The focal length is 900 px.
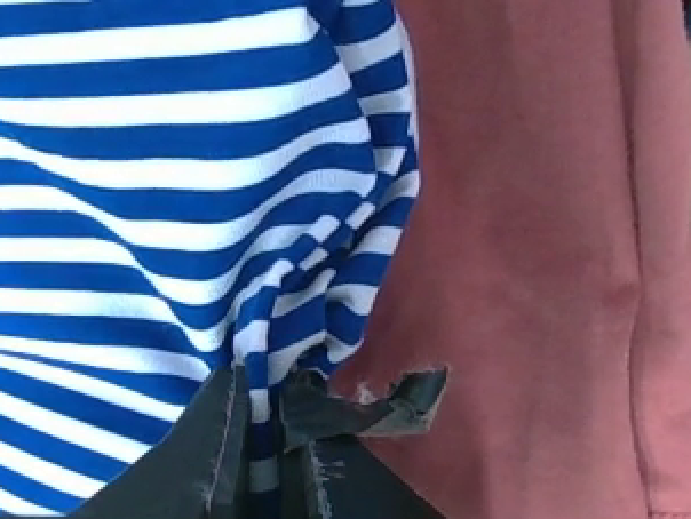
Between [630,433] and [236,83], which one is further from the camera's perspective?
[630,433]

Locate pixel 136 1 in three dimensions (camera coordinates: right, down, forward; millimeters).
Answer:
(-31, -38, 129)

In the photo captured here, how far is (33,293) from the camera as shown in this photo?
168mm

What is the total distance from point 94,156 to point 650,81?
3.46 inches

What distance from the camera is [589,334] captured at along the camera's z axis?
0.537ft

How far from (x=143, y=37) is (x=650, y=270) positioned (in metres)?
0.092

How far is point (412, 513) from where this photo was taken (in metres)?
0.085

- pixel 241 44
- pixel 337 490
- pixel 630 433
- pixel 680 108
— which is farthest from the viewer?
pixel 630 433

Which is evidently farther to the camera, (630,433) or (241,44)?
(630,433)

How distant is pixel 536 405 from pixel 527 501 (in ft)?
0.073

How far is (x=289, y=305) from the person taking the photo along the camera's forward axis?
0.141 meters

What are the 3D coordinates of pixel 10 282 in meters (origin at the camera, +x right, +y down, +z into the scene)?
(-0.065, 0.004, 0.170)

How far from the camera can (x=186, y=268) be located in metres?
0.139

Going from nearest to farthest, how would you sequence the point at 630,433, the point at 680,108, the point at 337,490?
the point at 337,490 → the point at 680,108 → the point at 630,433

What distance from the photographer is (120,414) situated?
0.172 m

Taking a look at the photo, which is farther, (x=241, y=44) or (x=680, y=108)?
(x=680, y=108)

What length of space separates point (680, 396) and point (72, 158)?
113 millimetres

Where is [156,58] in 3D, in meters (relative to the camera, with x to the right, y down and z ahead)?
(-0.028, -0.029, 0.130)

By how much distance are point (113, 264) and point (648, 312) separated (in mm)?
94

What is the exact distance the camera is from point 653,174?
0.489 feet

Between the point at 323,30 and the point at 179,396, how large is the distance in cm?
7.7

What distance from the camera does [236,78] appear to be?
0.125m

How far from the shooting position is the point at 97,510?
8.3cm
